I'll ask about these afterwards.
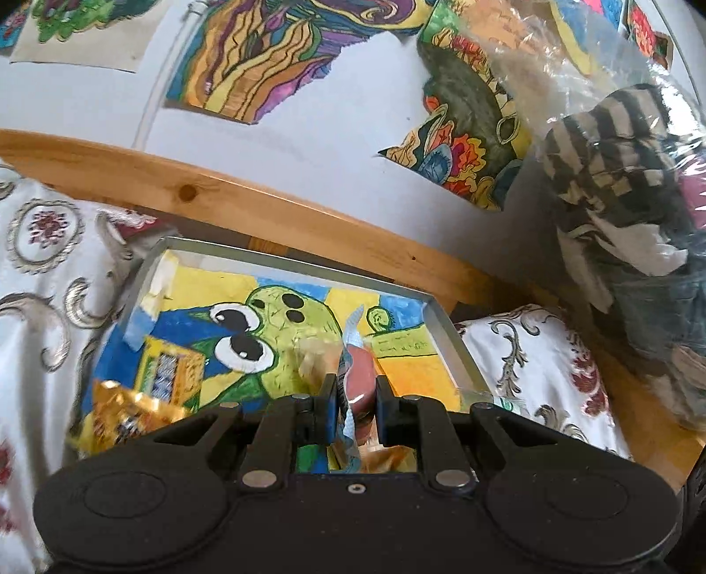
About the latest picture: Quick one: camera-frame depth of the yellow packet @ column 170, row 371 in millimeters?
around 219 millimeters

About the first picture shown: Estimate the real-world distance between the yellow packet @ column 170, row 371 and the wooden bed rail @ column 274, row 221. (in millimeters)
around 200 millimeters

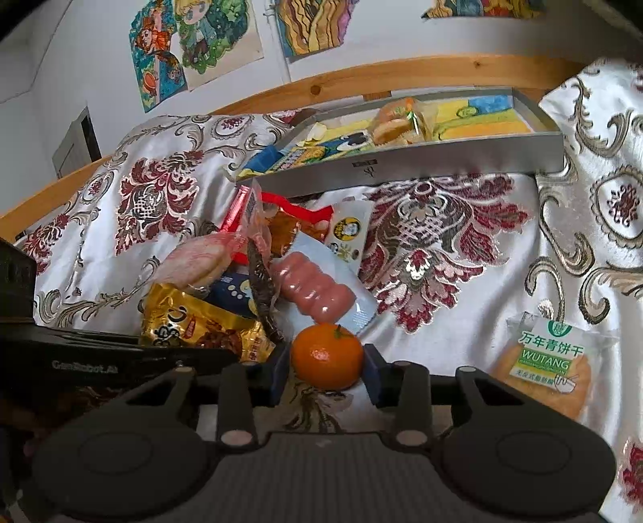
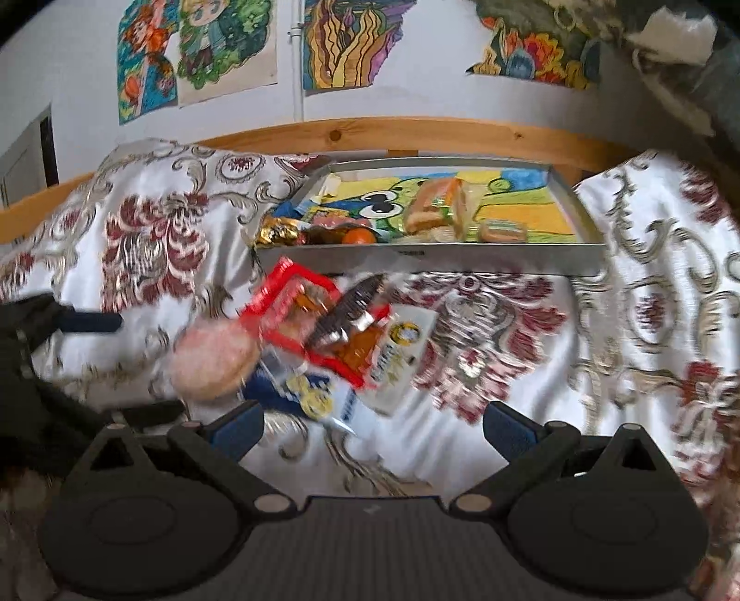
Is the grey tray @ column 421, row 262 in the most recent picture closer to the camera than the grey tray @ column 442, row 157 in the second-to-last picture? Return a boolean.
false

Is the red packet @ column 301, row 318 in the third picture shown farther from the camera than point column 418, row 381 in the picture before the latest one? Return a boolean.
true

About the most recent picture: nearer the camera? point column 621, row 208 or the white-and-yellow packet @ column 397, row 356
the white-and-yellow packet @ column 397, row 356

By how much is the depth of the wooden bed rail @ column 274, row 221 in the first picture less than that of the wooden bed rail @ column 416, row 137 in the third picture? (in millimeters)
116 millimeters

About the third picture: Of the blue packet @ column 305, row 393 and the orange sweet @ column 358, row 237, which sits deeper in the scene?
the orange sweet

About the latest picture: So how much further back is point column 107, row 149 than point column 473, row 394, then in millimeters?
around 416 millimeters

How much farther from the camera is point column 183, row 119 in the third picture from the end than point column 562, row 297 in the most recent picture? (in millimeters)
46 millimeters

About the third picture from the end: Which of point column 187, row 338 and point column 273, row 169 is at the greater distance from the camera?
point column 273, row 169

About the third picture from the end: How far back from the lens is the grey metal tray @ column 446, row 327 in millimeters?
around 412 millimeters

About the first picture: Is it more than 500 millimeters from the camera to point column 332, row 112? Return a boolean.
false

